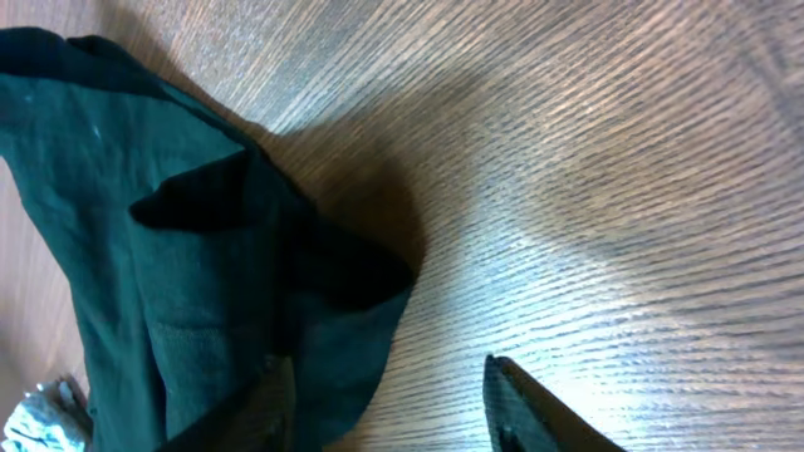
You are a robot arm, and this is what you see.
<question>The black fabric at pixel x=224, y=283: left or right of the hand? Use a full sentence.</question>
<answer>Relative to the end effector, the black fabric at pixel x=224, y=283 falls on the left.</answer>
<question>how far away is the black fabric at pixel x=224, y=283 from the camera in this shot
(in cm) Use a full sentence.</question>
<answer>The z-distance from the camera to the black fabric at pixel x=224, y=283 is 10.0 centimetres.</answer>
<question>which way in the cam pic up or down so the jaws face the black fabric at pixel x=224, y=283
Use a full sentence.</question>
<answer>In the camera picture, the jaws need to travel toward the black fabric at pixel x=224, y=283 by going up.</answer>
